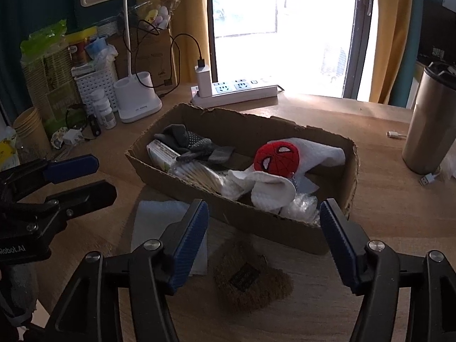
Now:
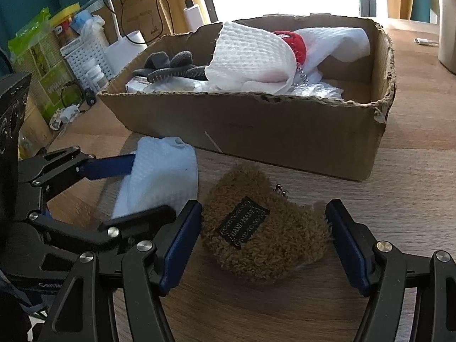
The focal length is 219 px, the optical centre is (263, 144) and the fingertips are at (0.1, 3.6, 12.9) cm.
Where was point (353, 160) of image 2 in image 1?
[318, 246]
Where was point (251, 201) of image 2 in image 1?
[249, 265]
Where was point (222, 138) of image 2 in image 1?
[233, 219]
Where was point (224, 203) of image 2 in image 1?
[233, 265]
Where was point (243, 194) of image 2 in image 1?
[244, 261]
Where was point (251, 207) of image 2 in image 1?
[250, 269]
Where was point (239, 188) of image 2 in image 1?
[241, 258]
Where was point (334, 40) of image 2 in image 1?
[320, 158]
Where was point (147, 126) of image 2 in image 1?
[164, 188]
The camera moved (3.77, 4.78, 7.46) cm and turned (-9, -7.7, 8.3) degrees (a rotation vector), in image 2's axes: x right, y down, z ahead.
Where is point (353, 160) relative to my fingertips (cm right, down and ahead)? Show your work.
Same point in image 1: (318, 246)
Lens distortion: too large to triangulate
Depth ~ 11.5 cm
Right of the camera ~ 5.0 cm
Down from the camera ~ 0.9 cm
Offset = (right, down, depth) - fingertips = (5.0, 0.9, 11.5) - (0.1, 3.6, 12.9) = (4.9, -2.7, -1.4) cm
Would closing now pinch that exact spot? no
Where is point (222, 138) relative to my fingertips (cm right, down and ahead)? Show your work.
Same point in image 1: (233, 219)
Lens distortion: small
With the camera's turn undone = (233, 219) rotated by (9, 7.7, -8.3) degrees = (271, 183)
Parallax in x = 271 - 222 = 49 px
Pixels from centre = 271 - 263 = 8 px
Depth = (focal length * move right - pixels from centre * move ahead) / parallax = (219 * 3.77 - 8 * 7.46) / 49 = (825.63 - 59.68) / 49 = 765.95 / 49 = 15.6 cm
Right of the camera = (x - centre x) * depth / focal length = (222 - 263) * 15.6 / 219 = -2.9 cm
Down from the camera = (y - centre y) * depth / focal length = (138 - 144) * 15.6 / 219 = -0.4 cm
Offset = (right, down, depth) - fingertips = (-2.9, -0.4, 15.6) - (0.1, 3.6, 12.9) = (-3.0, -4.0, 2.7) cm
Would closing now pinch that exact spot? no
